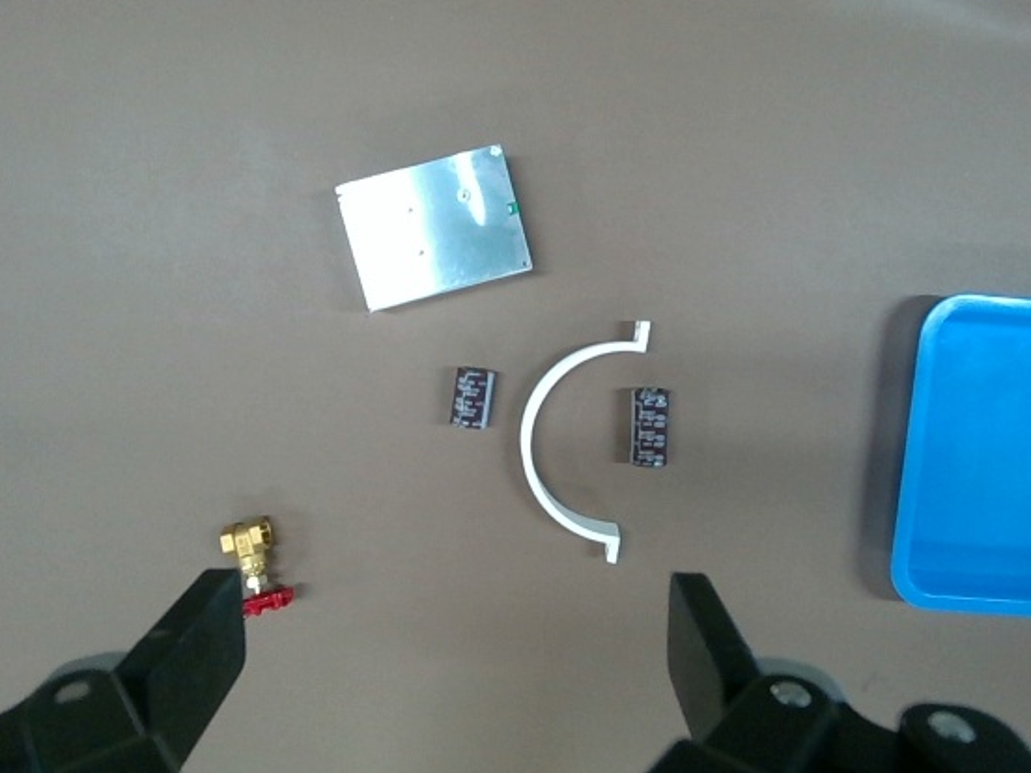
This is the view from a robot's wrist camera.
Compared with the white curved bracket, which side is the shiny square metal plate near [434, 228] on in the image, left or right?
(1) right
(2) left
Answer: (2) left
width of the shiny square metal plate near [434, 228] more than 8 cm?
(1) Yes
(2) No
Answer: (1) Yes
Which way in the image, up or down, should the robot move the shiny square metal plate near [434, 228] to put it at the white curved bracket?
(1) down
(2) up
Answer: (1) down
